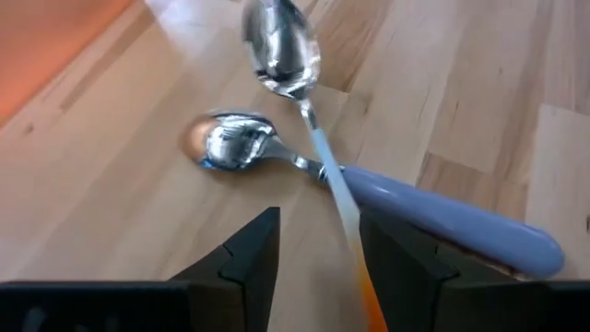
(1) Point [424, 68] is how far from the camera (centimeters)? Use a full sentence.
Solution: Along the camera's viewing axis, point [424, 68] is 15.9 cm out.
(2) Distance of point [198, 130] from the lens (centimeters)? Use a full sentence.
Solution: Point [198, 130] sits 14.5 cm from the camera.
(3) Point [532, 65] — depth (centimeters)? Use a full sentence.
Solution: The camera is separated from point [532, 65] by 15.6 cm.
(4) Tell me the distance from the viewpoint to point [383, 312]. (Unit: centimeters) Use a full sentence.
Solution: Seen from the camera, point [383, 312] lies at a depth of 8.8 cm.
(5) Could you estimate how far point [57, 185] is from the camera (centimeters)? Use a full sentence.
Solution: By my estimate, point [57, 185] is 13.9 cm from the camera.
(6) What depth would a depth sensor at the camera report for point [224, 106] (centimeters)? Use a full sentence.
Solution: The estimated depth of point [224, 106] from the camera is 15.5 cm.
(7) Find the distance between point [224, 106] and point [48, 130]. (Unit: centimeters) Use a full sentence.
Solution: distance from point [224, 106] to point [48, 130] is roughly 9.3 cm
